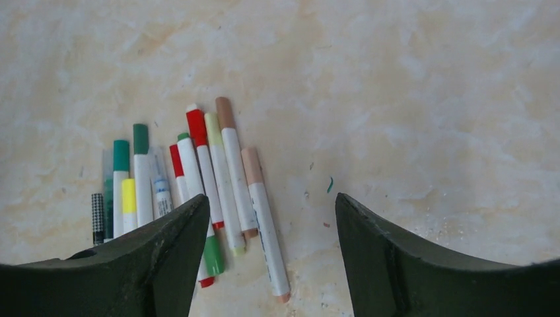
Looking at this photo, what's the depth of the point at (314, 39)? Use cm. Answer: Approximately 25 cm.
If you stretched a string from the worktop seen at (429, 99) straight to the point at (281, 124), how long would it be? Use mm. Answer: Approximately 119 mm.
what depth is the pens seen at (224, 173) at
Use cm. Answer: Approximately 25 cm.
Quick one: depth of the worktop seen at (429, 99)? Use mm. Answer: Approximately 222 mm.
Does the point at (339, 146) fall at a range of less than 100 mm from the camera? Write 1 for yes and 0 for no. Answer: 0
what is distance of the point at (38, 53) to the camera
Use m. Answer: Approximately 0.32 m.
